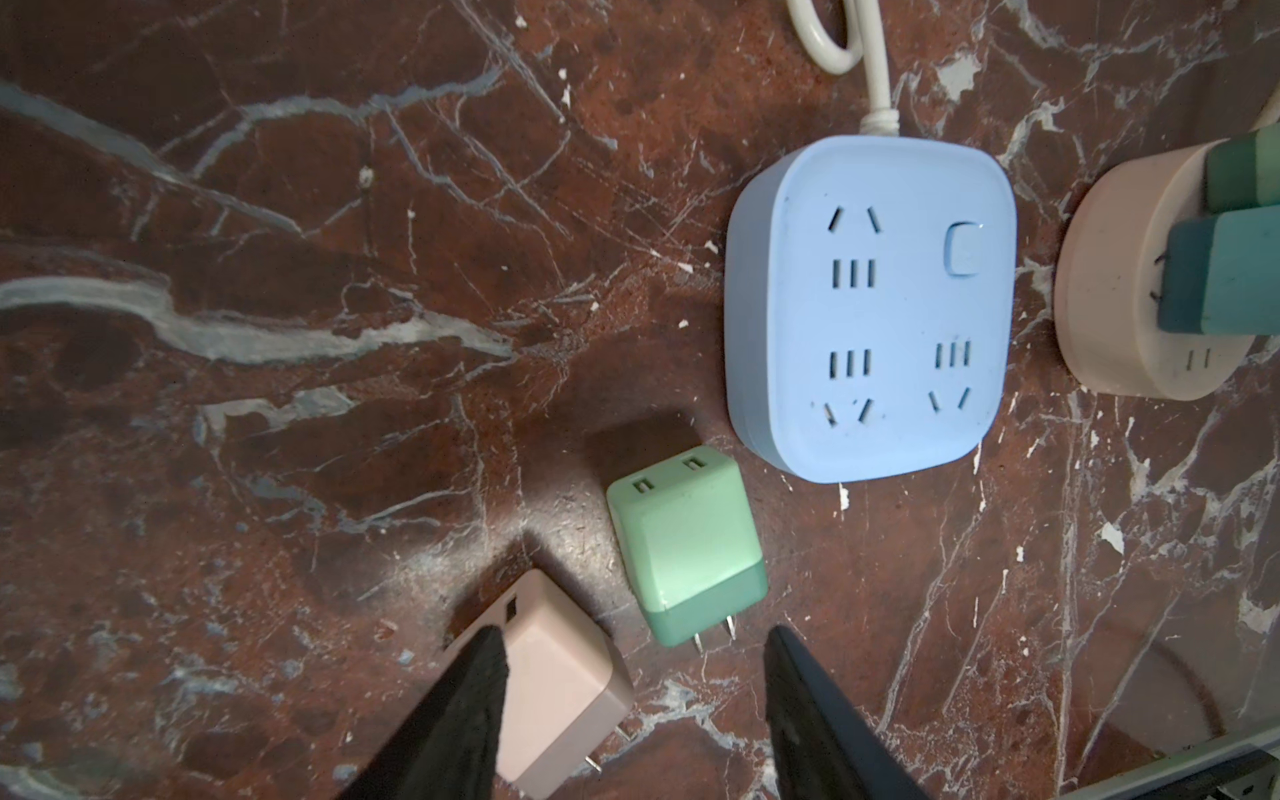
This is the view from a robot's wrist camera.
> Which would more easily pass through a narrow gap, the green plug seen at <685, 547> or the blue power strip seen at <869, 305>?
the green plug
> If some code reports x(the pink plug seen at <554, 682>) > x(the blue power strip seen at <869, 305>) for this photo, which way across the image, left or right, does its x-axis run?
left
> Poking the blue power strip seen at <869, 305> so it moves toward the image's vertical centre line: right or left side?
right
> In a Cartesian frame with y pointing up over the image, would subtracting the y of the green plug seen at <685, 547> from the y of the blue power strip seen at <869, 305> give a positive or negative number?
positive
